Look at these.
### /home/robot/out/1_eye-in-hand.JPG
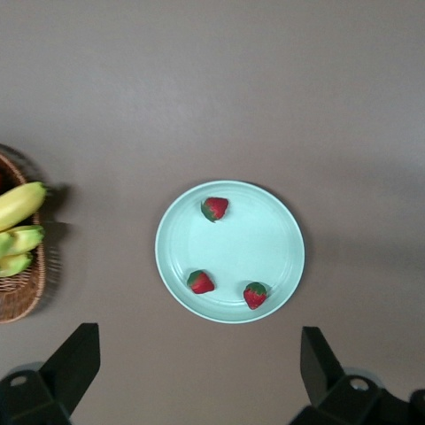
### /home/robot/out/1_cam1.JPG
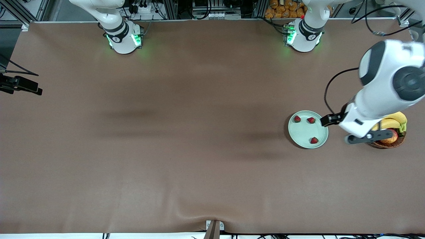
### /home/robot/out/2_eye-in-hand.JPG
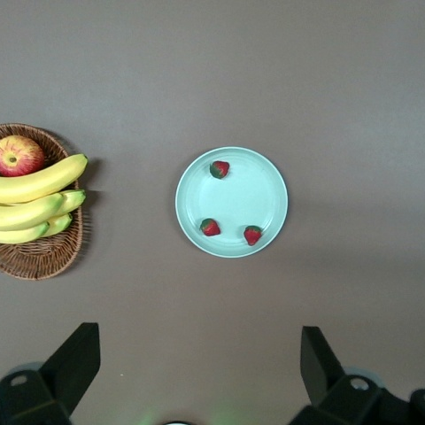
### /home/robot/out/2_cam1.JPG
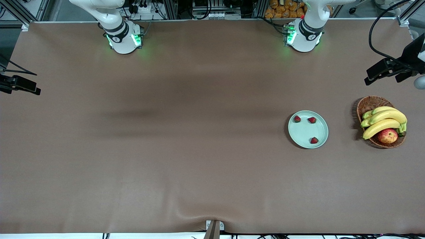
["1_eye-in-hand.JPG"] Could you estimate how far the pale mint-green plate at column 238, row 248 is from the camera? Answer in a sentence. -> The estimated depth of the pale mint-green plate at column 238, row 248 from the camera is 472 mm.
